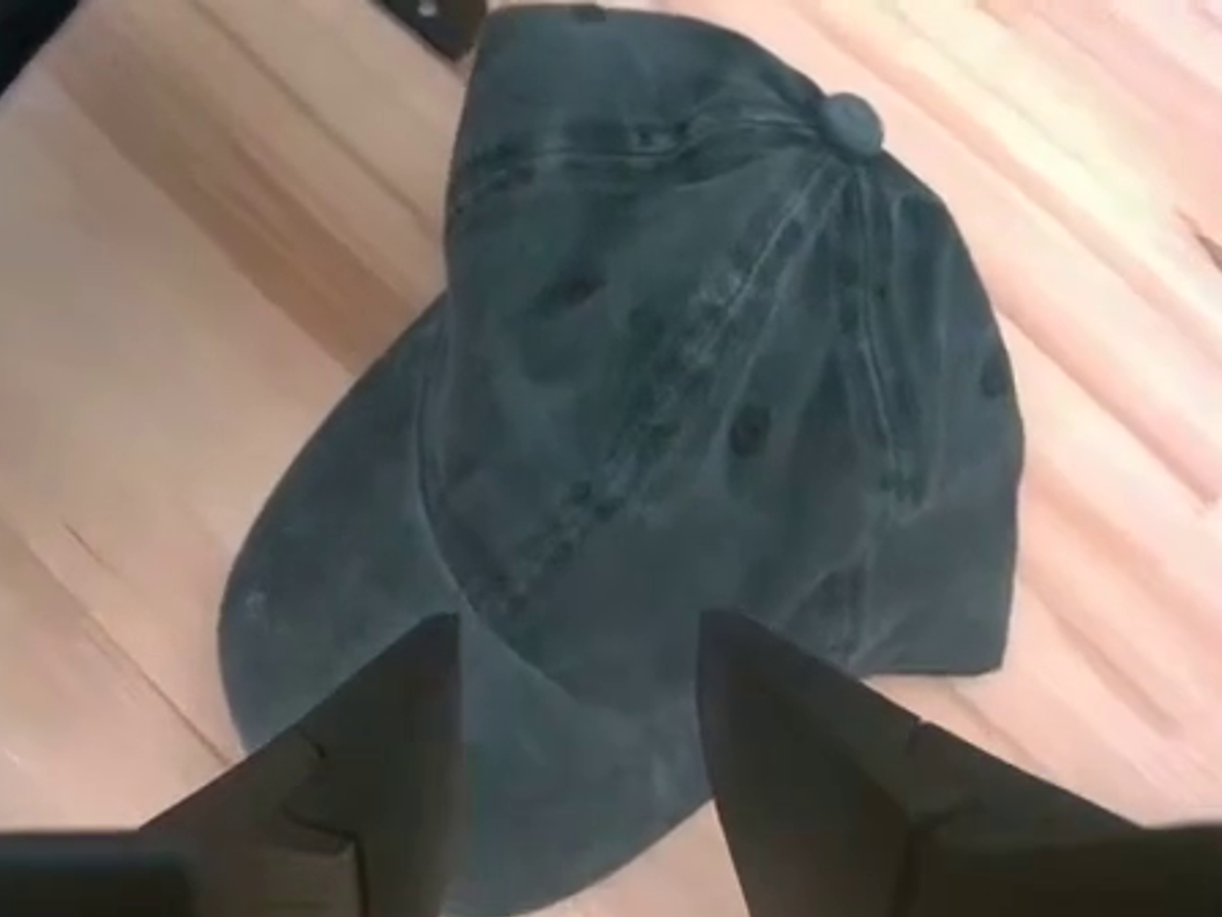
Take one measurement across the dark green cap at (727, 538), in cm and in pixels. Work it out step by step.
True span ≈ 19.3 cm
Opposite edges: (369, 371), (999, 665)
Span in pixels = √((999 − 369)² + (665 − 371)²) = 695 px
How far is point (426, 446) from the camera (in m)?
0.224
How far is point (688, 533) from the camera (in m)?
0.196
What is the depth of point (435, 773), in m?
0.081
